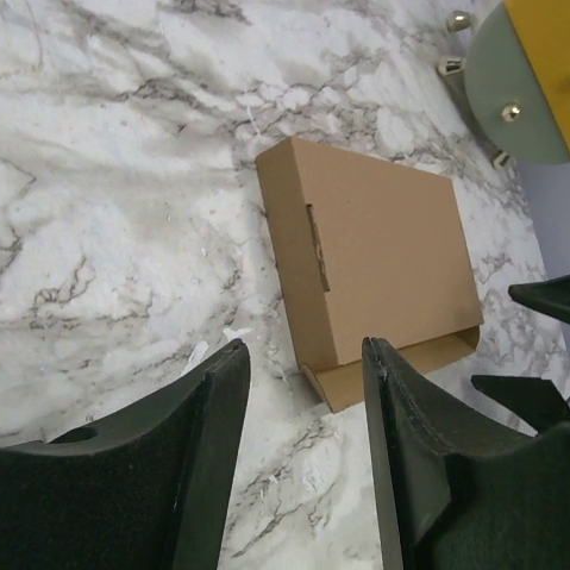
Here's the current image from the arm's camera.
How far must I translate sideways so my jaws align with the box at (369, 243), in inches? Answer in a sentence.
The left-right offset of the box with respect to the end effector is 1.3 in right.
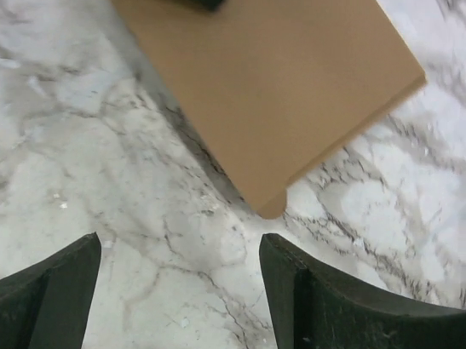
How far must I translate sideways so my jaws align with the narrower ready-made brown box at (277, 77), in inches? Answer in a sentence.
The left-right offset of the narrower ready-made brown box with respect to the end effector is 2.5 in right.
